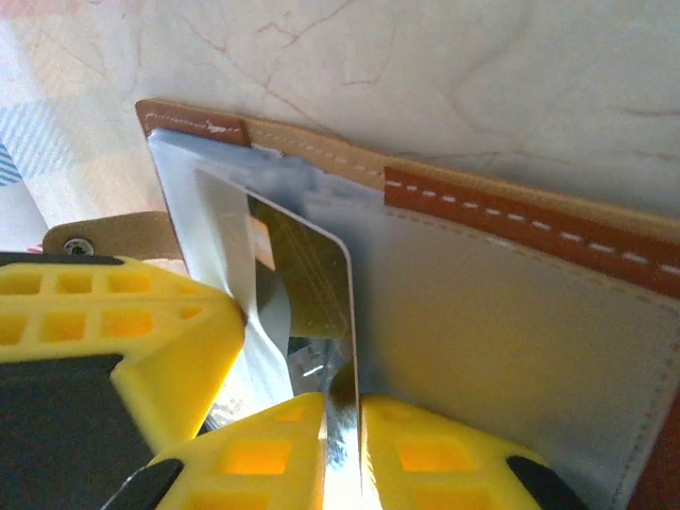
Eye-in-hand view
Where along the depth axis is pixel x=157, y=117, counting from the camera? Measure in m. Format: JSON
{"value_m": 0.118}
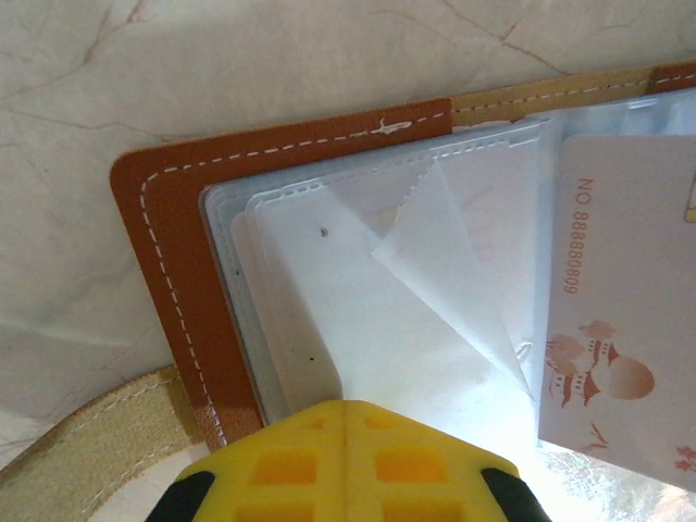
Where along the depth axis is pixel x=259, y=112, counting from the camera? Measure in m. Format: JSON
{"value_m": 0.070}
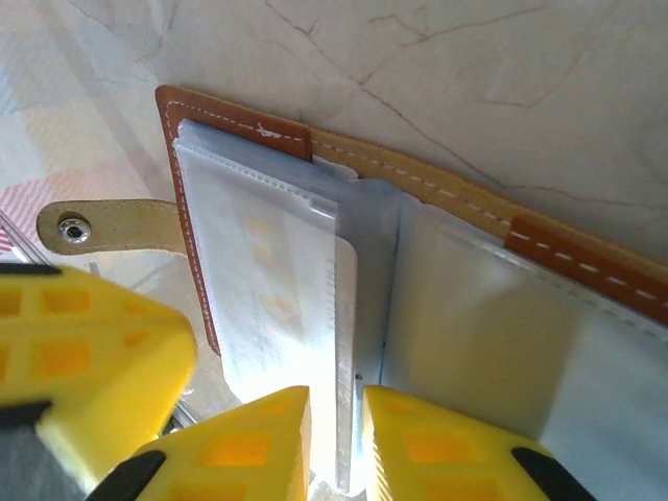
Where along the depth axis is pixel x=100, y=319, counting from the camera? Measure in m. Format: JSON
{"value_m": 0.094}
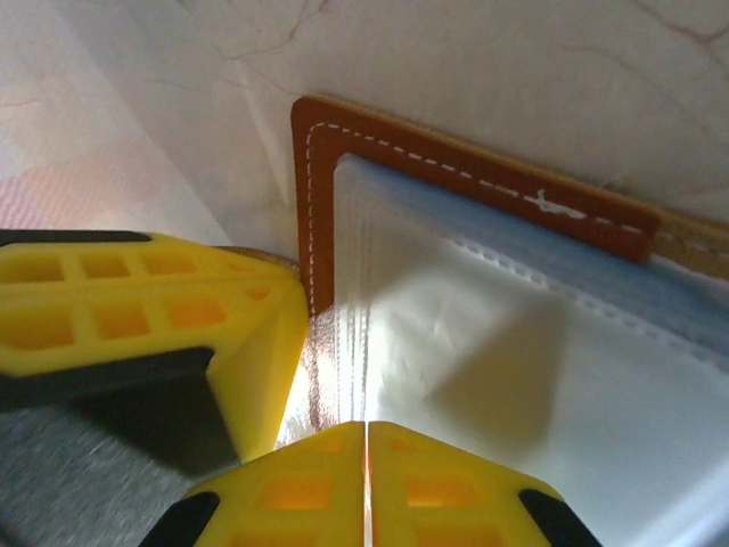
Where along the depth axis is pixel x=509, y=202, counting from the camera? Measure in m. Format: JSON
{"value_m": 0.059}
